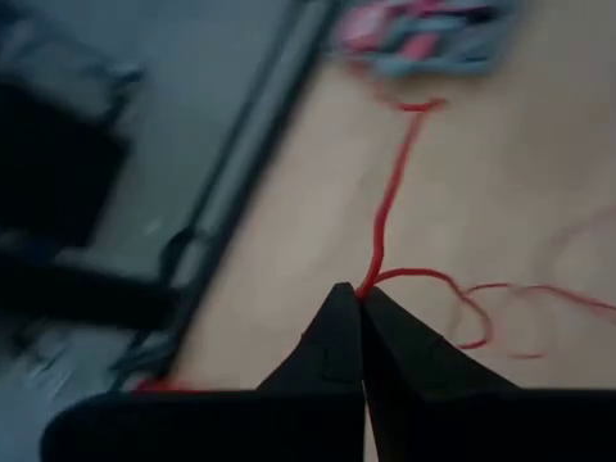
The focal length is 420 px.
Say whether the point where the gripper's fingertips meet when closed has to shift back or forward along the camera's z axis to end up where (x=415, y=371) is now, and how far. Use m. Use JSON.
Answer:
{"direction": "back", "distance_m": 0.046}

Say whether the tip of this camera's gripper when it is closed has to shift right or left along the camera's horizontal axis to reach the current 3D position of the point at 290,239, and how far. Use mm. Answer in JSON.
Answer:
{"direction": "left", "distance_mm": 34}

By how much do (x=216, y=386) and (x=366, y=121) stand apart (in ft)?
1.151

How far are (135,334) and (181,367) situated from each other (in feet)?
1.974

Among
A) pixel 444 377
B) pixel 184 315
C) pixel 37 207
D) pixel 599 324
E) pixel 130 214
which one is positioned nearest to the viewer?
pixel 444 377

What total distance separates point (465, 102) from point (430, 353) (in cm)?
41.5

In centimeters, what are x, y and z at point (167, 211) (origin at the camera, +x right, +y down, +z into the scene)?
(-62.5, -8.8, 187.7)

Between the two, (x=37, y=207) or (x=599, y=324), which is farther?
(x=37, y=207)

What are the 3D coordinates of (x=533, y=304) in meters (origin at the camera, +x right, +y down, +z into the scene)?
(0.188, 0.062, 0.338)

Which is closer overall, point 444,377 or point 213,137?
point 444,377

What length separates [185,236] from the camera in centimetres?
176.9

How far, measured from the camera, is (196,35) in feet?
7.177

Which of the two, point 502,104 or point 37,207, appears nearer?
point 502,104

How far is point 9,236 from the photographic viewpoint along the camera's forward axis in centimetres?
190.7

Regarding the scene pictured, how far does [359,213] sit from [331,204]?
0.038 meters

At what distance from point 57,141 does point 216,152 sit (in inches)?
27.44

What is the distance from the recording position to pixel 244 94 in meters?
1.852

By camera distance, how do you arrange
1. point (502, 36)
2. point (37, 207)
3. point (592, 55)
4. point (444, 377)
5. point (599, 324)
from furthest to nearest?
1. point (37, 207)
2. point (502, 36)
3. point (592, 55)
4. point (599, 324)
5. point (444, 377)

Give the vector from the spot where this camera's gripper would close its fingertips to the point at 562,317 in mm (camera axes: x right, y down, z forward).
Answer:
(191, 50, 215)

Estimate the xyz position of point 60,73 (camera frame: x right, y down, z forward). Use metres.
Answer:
(-1.485, -0.946, 2.547)

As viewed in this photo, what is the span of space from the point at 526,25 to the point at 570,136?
0.138 metres

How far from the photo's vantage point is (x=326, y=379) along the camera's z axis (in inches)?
2.38

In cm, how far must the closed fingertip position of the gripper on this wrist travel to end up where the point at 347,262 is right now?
33.2

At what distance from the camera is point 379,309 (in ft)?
0.291

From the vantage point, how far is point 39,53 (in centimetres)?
239.3

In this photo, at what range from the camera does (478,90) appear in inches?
16.59

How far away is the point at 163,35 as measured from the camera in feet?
7.699
